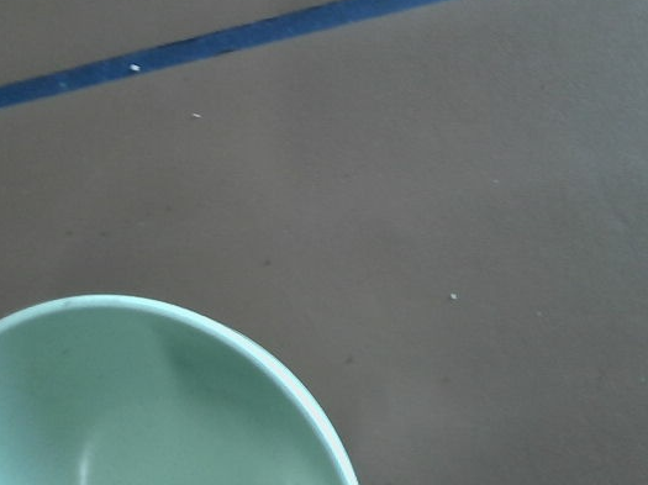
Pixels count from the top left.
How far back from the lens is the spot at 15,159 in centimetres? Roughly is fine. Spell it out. Twenty-five centimetres.
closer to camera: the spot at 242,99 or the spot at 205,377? The spot at 205,377.
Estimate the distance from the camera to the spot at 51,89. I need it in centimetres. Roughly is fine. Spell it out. Twenty-five centimetres.
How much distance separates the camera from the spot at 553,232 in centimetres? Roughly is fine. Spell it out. Twenty-one centimetres.
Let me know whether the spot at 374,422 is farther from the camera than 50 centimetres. No.
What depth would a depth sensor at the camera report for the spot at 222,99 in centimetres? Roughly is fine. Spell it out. Twenty-three centimetres.
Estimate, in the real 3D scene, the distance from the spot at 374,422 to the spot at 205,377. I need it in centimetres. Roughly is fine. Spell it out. Seven centimetres.
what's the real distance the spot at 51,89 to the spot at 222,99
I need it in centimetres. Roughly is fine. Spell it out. Eight centimetres.
